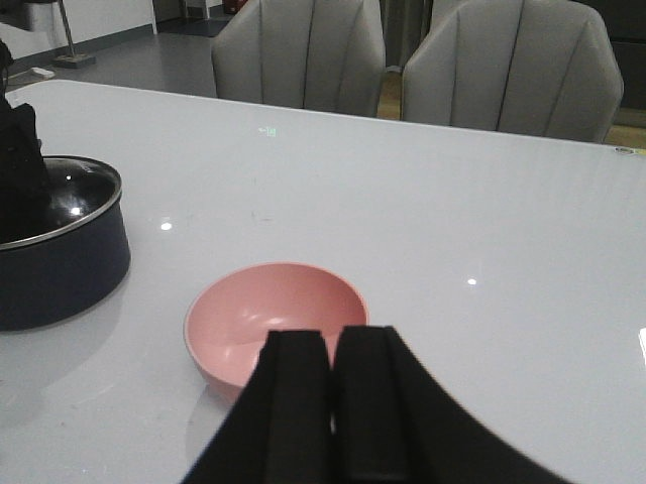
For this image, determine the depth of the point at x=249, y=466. Approx. 69 mm
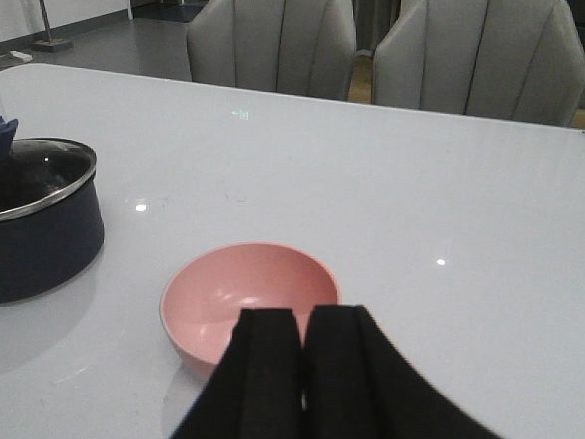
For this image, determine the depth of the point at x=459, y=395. Approx. 364 mm
